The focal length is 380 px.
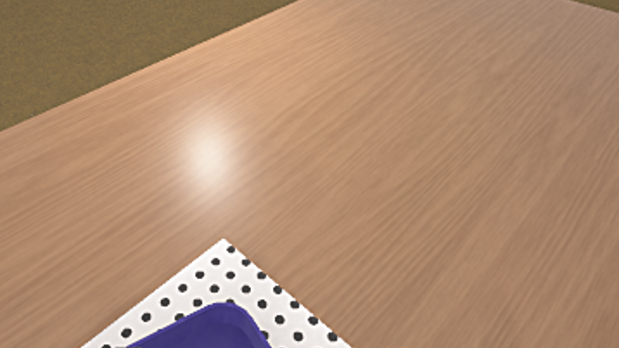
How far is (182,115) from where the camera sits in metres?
0.556

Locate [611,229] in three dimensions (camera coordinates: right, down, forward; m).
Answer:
(0.328, 0.069, 0.518)

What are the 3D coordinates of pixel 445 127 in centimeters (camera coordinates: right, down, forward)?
(18.0, -6.2, 62.2)

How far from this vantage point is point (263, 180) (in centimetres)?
48.4

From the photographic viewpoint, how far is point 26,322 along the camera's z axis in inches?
11.69

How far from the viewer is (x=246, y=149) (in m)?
0.521

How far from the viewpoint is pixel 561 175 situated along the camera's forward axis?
0.577 metres

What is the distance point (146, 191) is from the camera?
438mm

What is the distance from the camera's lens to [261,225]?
0.431m

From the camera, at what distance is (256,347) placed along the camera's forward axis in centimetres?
31.9

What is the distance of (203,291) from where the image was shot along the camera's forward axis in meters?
0.357
